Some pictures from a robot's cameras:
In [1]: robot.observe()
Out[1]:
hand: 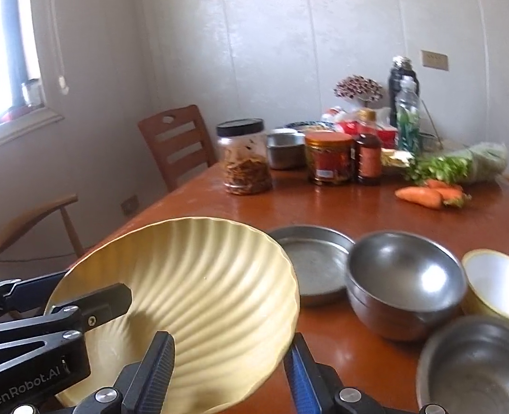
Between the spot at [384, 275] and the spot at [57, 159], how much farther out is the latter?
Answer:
About 70.6 centimetres
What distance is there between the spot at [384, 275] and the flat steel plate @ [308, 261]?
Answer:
About 11.0 centimetres
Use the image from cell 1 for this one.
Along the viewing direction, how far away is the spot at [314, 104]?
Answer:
About 126.9 centimetres
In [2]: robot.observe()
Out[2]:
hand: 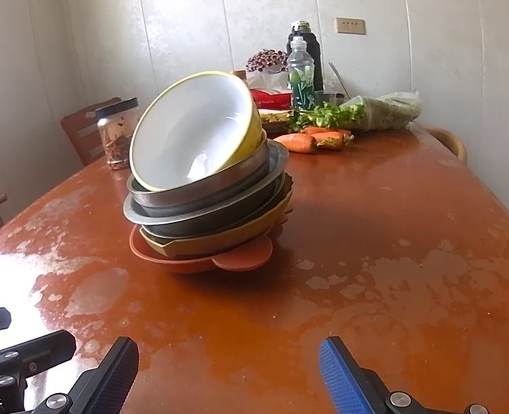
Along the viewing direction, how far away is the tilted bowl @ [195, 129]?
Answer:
About 25.9 centimetres
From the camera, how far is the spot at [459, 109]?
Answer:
About 108.2 centimetres
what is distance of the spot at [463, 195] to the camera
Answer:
About 34.2 centimetres
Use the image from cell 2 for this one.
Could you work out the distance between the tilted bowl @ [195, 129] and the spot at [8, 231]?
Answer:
About 41.5 centimetres
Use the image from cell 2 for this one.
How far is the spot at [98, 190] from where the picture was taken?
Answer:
About 47.4 centimetres
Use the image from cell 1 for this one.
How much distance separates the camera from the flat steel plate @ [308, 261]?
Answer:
About 35.1 centimetres
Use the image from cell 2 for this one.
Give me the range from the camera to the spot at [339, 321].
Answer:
About 18.0 centimetres
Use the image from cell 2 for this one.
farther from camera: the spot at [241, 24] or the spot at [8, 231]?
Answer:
The spot at [241, 24]
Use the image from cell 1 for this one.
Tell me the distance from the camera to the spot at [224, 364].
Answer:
About 12.0 centimetres
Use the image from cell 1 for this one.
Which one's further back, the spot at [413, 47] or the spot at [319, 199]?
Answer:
The spot at [413, 47]
